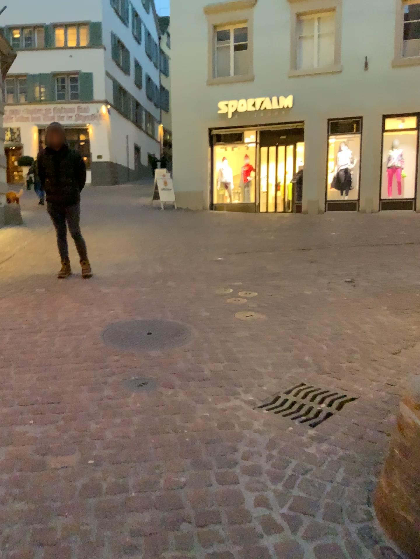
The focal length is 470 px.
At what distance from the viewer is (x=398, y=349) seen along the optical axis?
3.22 m

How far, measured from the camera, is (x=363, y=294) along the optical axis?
4695 millimetres

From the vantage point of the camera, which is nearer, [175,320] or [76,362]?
[76,362]

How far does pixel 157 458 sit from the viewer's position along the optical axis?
1.96 metres

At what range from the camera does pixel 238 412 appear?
7.91 ft

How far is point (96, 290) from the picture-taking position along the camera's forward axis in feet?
15.5

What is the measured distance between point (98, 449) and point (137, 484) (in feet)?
1.04

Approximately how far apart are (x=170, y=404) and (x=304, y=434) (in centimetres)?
72

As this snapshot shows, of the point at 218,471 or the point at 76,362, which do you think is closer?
the point at 218,471

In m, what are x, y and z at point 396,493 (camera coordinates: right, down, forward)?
(0.60, 0.71, 1.50)

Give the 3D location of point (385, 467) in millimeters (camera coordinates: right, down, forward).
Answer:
(593, 655, 1570)

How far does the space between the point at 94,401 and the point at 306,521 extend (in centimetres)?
130

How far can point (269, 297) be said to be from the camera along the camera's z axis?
14.9ft

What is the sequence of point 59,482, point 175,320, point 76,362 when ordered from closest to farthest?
point 59,482 < point 76,362 < point 175,320

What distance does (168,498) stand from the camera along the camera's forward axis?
1.71 meters

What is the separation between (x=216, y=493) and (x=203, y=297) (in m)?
2.86

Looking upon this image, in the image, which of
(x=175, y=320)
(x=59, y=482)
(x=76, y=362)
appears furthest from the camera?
(x=175, y=320)

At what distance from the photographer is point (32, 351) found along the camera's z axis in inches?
123

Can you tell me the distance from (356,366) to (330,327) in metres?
0.75

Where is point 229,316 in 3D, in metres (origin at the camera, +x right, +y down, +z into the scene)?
(0.17, 0.37, 3.96)

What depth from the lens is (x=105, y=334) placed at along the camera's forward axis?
11.5 feet

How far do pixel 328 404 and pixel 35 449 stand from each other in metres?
1.48
